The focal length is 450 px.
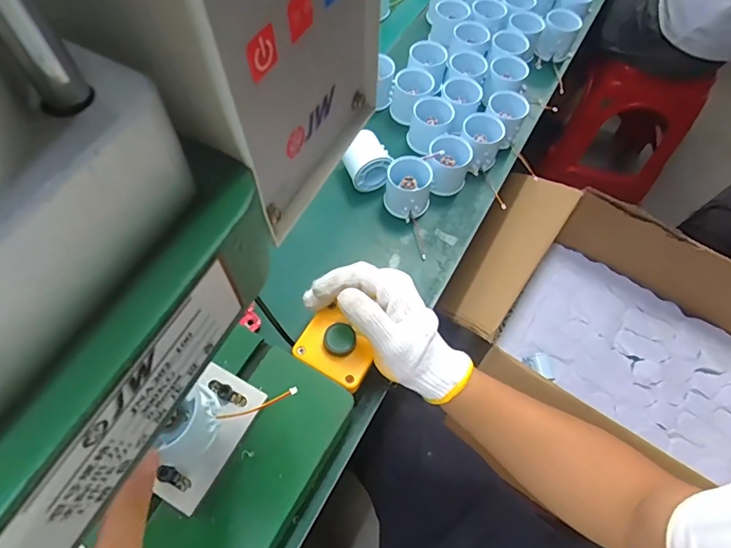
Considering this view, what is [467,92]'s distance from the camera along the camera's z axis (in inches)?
24.25

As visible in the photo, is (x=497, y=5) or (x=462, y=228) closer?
(x=462, y=228)

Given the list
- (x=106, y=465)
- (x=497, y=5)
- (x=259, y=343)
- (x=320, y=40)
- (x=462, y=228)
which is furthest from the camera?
(x=497, y=5)

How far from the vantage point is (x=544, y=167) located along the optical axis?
1.558 metres

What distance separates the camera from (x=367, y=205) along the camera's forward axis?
1.805 ft

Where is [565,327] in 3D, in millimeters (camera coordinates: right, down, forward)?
(454, 121, 1022)

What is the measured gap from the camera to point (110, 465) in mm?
114

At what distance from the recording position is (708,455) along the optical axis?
0.890 m

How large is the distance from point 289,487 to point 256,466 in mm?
30

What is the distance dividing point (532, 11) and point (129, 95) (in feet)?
2.491

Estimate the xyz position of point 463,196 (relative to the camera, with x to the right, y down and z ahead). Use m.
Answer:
(0.124, -0.099, 0.571)

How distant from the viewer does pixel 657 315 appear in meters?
1.059

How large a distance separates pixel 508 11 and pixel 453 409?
596 millimetres

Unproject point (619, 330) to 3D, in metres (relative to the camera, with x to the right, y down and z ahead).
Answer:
(0.578, 0.129, 1.024)

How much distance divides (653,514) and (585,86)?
4.228ft

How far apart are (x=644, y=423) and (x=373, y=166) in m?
0.820

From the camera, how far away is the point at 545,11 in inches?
27.64

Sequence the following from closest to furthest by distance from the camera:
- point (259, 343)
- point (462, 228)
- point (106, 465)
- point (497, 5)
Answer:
1. point (106, 465)
2. point (259, 343)
3. point (462, 228)
4. point (497, 5)

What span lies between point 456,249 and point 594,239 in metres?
0.701

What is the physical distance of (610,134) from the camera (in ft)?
5.692

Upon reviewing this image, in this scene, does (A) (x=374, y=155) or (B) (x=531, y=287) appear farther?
(B) (x=531, y=287)

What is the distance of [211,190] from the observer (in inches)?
4.77

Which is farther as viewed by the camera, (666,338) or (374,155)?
(666,338)
